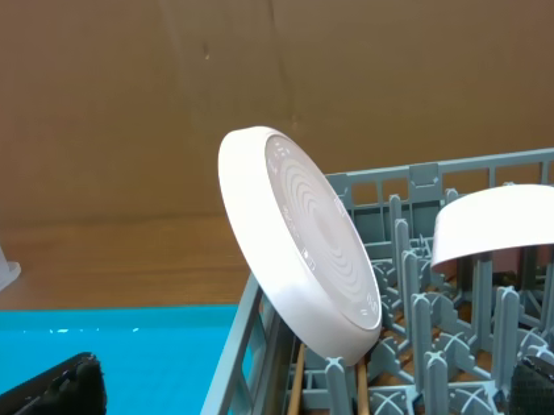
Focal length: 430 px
For alignment with the plate at 303,243, what lateral step should the arm take? Use a full sentence.

The arm's lateral step to align the jaws with the plate at 303,243 is 2mm left.

How far forward until the jaws are level with the plate at 303,243? Use a full sentence.

Along where the gripper points, the separation between its tips and the plate at 303,243 is 151mm.

